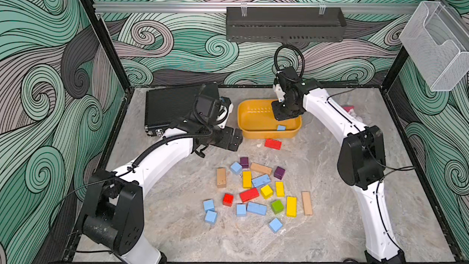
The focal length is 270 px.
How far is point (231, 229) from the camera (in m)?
0.84
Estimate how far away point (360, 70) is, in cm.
122.4
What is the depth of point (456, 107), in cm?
87.6
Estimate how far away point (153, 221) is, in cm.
85.8
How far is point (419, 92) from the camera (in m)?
1.05
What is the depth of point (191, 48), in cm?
113.6
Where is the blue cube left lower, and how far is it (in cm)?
(211, 216), 84.0 cm
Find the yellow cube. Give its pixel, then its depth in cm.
(267, 192), 89.6 cm
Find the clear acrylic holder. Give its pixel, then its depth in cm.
(439, 45), 79.9 cm
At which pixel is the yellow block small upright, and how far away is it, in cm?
(280, 186), 92.4 cm
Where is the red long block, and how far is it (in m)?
(252, 193), 0.911 m
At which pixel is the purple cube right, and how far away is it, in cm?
(279, 172), 94.7 cm
